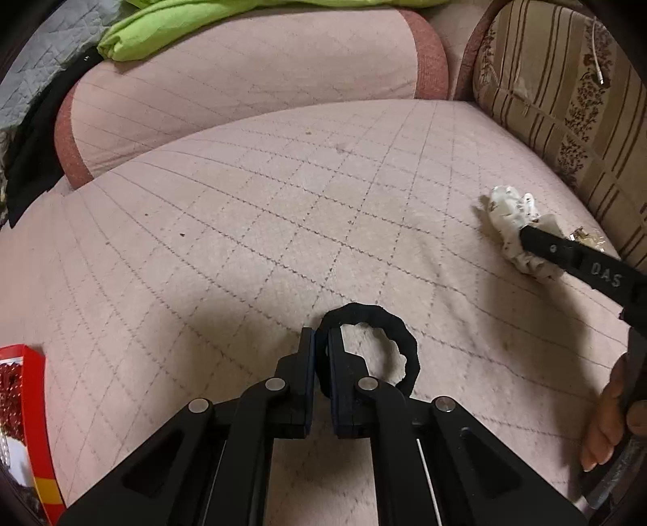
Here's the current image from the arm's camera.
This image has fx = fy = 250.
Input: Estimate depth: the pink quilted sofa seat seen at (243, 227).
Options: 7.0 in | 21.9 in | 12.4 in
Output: 7.0 in
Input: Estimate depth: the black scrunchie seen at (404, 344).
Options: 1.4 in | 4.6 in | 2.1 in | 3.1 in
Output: 4.6 in
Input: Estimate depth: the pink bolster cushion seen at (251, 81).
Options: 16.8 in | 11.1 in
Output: 11.1 in
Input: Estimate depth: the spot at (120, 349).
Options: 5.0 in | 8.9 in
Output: 5.0 in
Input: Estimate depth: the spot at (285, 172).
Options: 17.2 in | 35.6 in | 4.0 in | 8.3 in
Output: 8.3 in
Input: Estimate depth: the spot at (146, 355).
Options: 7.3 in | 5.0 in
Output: 5.0 in
